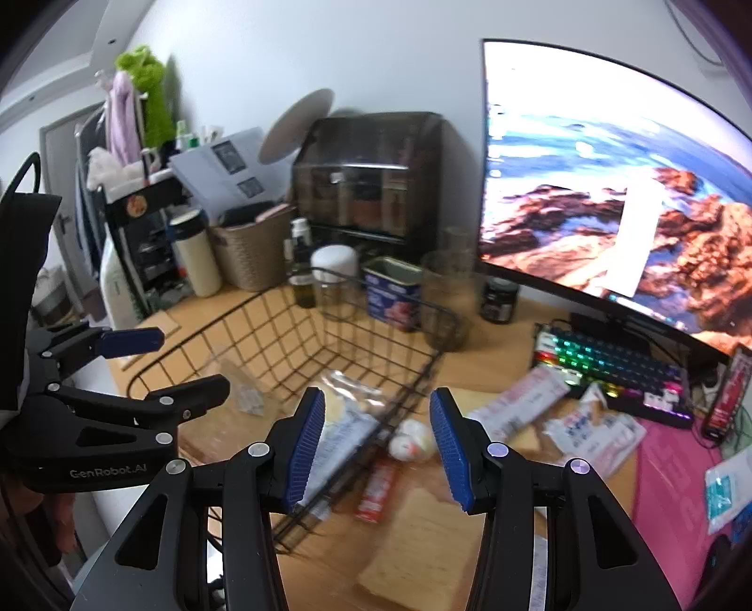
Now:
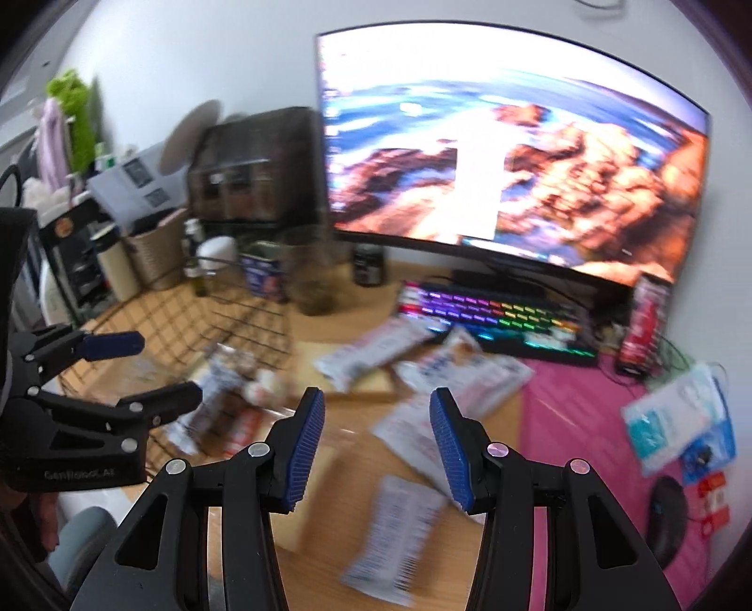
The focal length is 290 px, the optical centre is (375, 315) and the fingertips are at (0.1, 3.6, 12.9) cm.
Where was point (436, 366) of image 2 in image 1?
[578, 425]
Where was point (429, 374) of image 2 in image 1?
[573, 433]
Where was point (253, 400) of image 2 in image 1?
[401, 455]
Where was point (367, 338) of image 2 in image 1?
[517, 390]
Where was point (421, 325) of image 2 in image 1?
[560, 377]
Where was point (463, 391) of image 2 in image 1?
[600, 452]
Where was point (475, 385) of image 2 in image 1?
[610, 446]
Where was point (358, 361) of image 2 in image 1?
[514, 417]
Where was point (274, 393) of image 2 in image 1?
[426, 449]
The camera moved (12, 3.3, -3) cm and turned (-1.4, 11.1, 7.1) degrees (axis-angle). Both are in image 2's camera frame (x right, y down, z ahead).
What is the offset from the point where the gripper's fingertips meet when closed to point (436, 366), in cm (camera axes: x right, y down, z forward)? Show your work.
Same point in image 1: (578, 425)
Lens distortion: too large to triangulate
Depth ≈ 32.0 cm
Right of the camera ≈ 7.0 cm
Down from the camera ≈ 5.8 cm
From the fingertips = (right, down, depth) − fingertips = (7.0, 5.8, 32.0) − (0.1, 3.6, 12.9) = (6.9, 2.2, 19.1) cm
Would closing now pinch that exact spot? no
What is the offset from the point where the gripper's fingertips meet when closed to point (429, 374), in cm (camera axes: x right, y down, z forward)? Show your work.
Same point in image 1: (573, 433)
Lens distortion: too large to triangulate
Depth ≈ 31.3 cm
Right of the camera ≈ 6.1 cm
Down from the camera ≈ 6.5 cm
From the fingertips = (right, down, depth) − fingertips = (6.1, 6.5, 31.3) − (0.1, 3.6, 12.9) = (6.0, 2.9, 18.4) cm
Would closing now pinch that exact spot? no
